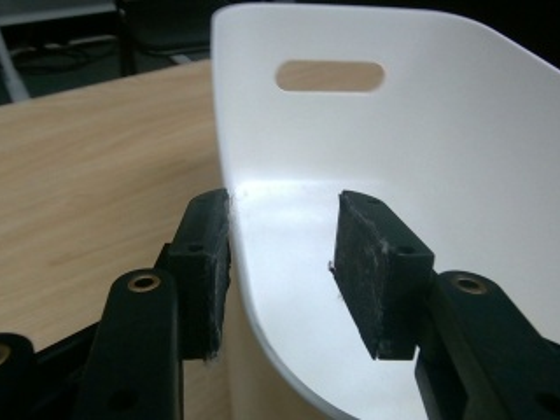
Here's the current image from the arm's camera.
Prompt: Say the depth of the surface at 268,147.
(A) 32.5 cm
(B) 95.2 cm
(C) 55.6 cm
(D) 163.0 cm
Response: A

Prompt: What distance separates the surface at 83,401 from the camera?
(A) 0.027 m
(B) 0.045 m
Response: B

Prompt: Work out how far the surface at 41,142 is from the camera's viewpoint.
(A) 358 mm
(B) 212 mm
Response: A

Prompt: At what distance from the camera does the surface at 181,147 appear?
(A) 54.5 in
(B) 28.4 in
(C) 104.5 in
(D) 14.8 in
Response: D

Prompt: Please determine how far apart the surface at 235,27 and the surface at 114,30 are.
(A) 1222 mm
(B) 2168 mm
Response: B

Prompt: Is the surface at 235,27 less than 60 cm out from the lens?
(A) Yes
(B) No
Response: A

